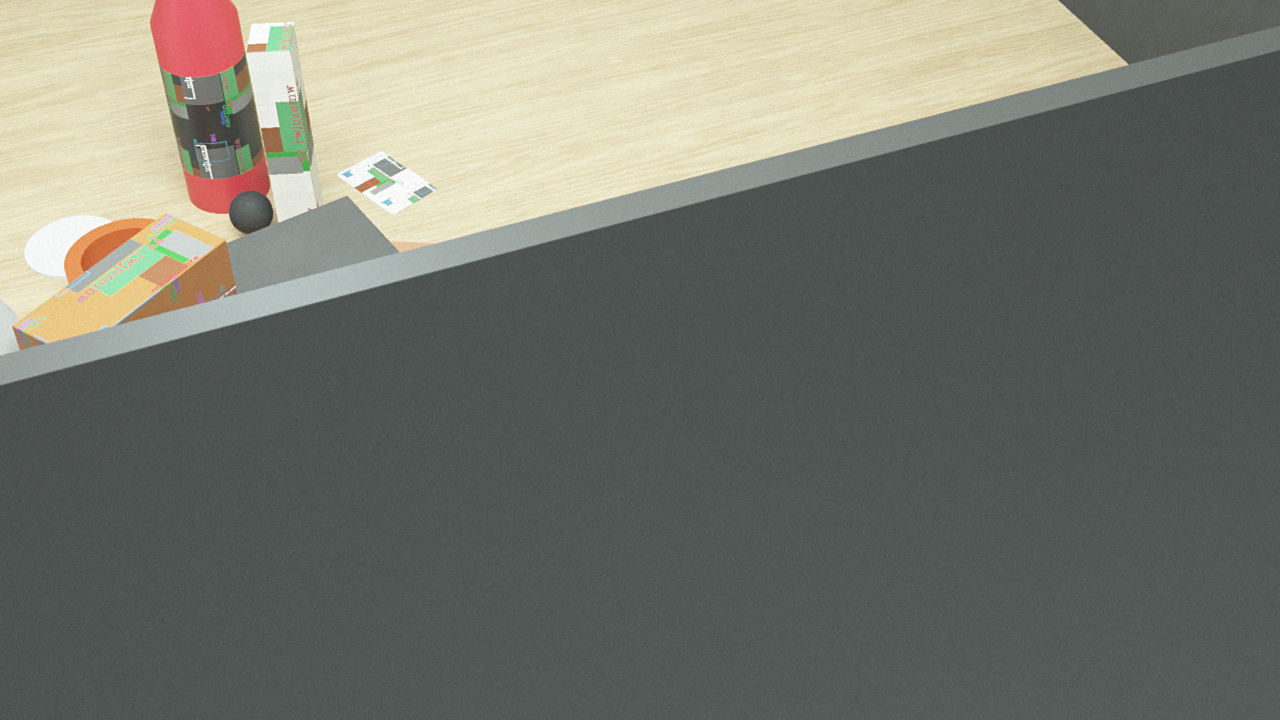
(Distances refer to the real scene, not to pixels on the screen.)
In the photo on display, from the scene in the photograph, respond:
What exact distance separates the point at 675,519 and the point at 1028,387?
0.754 ft

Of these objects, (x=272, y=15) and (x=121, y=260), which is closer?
(x=121, y=260)

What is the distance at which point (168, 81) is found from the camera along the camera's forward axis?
5.208ft

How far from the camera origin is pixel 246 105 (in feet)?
5.316

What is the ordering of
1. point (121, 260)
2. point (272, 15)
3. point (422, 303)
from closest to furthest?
point (422, 303) → point (121, 260) → point (272, 15)

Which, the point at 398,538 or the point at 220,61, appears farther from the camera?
the point at 220,61

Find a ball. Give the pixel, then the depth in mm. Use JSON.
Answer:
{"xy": [250, 211], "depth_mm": 1623}

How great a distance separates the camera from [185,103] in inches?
62.73

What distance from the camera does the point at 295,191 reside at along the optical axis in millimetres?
1612

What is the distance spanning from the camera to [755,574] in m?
1.098

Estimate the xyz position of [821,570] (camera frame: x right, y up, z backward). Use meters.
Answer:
(0.112, -0.130, -1.122)

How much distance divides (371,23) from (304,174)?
366mm

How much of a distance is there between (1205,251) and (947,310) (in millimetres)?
174

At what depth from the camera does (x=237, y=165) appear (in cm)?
164.4

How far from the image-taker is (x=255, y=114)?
1643 millimetres

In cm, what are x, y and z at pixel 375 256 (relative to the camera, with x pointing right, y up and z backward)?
(-21.7, 8.5, -148.5)

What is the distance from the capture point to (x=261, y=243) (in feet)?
4.920

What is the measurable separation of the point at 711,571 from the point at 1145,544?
1.144 ft
